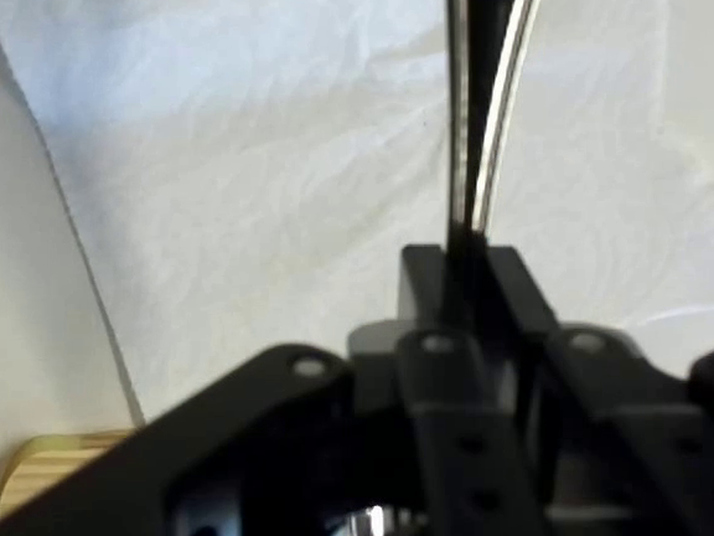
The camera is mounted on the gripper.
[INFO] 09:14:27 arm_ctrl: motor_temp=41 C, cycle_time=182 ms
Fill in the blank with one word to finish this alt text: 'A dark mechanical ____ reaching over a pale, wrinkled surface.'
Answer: Gripper
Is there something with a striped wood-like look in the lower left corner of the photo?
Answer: Yes, a striped, wood-like item is partly visible in the lower left corner.
Which is further off, point (172, 278) or point (619, 356)?
Answer: Point (172, 278).
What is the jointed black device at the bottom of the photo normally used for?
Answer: It is normally used for grasping and holding objects.
What depth would a depth sensor at the camera report for point (418, 370)? [cm]
Answer: 12.2cm.
distance from camera to the point at pixel (490, 13)? [cm]
Answer: 13.9cm.
Give me the depth of point (500, 181). [cm]
Answer: 28.2cm.
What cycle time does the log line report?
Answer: 182 ms
